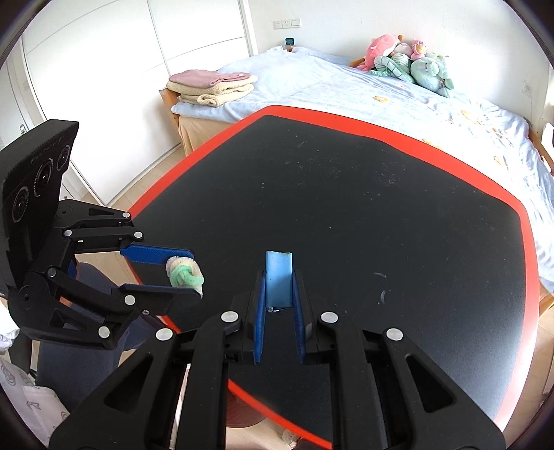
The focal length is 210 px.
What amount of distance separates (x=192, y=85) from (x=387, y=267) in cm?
92.3

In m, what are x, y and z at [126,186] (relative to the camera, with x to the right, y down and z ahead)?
(-1.044, -0.262, 1.202)

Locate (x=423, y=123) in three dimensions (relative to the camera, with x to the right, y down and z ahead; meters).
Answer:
(0.484, -0.332, 0.522)

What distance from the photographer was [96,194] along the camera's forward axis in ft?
3.388

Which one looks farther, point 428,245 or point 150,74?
point 150,74

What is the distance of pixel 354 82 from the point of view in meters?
0.814

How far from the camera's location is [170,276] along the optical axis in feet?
0.450

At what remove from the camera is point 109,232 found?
127 mm

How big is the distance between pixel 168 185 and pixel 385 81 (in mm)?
1112

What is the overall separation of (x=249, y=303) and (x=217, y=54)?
6.160 feet

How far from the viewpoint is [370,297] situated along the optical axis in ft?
0.648

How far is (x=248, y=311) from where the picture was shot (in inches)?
3.27

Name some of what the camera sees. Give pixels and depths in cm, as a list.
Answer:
- flat light-blue plastic strip [279, 277]: 11.2 cm

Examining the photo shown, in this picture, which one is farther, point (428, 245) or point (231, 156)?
point (231, 156)

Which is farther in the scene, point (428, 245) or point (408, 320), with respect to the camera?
point (428, 245)

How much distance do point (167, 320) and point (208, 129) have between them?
791mm

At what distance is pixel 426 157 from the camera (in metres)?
0.323

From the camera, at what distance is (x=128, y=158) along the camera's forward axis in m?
1.140
